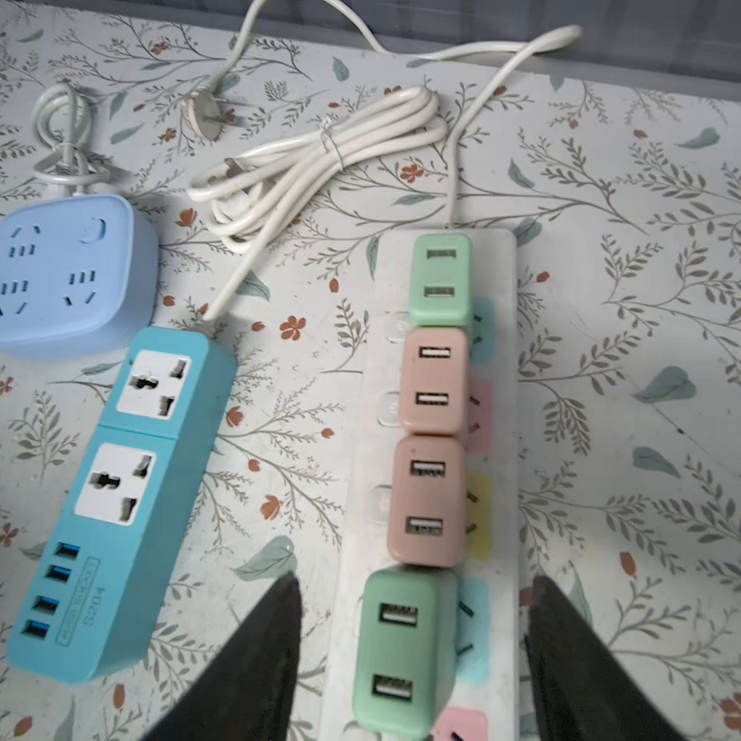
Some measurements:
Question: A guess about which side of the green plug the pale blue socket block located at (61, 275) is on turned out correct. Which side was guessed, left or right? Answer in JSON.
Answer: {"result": "left"}

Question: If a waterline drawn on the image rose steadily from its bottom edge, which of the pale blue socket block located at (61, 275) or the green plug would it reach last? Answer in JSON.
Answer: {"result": "the pale blue socket block"}

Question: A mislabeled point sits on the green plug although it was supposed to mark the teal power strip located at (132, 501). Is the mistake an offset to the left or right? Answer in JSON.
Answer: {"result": "right"}

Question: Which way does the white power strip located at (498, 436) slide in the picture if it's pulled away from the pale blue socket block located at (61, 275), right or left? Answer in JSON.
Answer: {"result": "right"}

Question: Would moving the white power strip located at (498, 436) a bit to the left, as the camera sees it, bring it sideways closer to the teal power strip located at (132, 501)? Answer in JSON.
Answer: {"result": "yes"}

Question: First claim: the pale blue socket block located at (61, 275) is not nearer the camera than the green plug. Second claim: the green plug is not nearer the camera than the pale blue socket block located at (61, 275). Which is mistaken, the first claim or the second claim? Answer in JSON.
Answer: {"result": "the second claim"}

